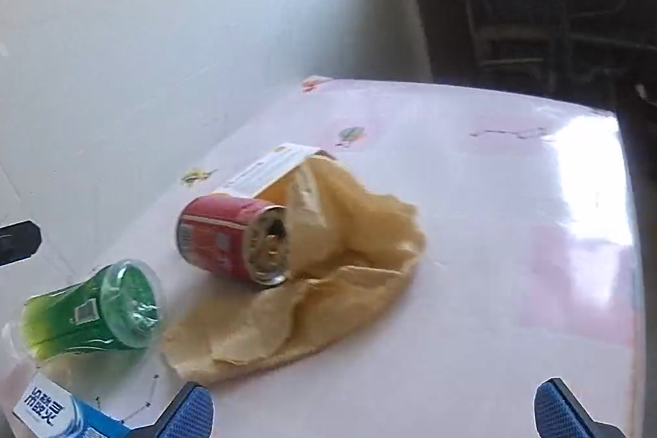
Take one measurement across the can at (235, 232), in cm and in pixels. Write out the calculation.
True size ≈ 6.1 cm
Edges: (223, 277), (246, 197)
Size in the image = √((246 - 223)² + (277 - 197)²) = 83 px
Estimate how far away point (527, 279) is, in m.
0.253
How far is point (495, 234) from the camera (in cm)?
29.2
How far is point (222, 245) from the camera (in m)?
0.272
